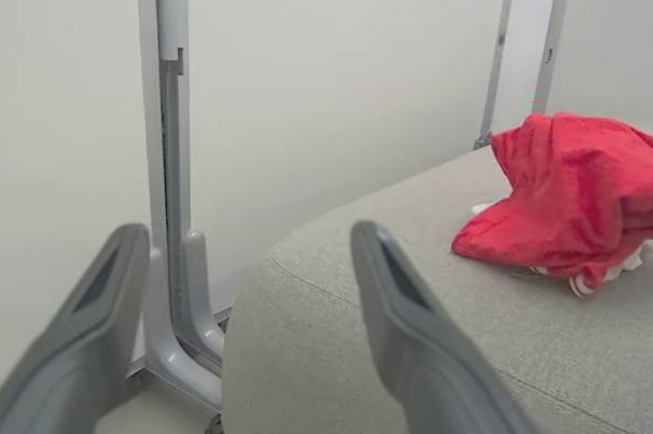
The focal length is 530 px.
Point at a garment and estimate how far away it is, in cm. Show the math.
Location: (583, 194)
Edge pixels: (567, 278), (617, 121)
Size in pixels = √((617 − 567)² + (278 − 121)²) = 165 px
Actual size ≈ 12.0 cm
Distance from the camera = focal length × actual size ÷ size in pixels = 530 × 12.0 ÷ 165 = 38.5 cm
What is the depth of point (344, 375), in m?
0.421
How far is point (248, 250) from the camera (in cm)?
89.3
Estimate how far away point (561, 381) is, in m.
0.336
